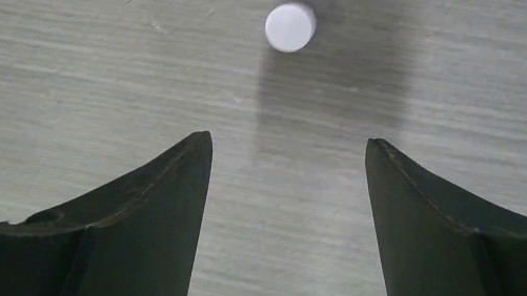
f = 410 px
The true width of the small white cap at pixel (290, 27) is 0.8 inches.
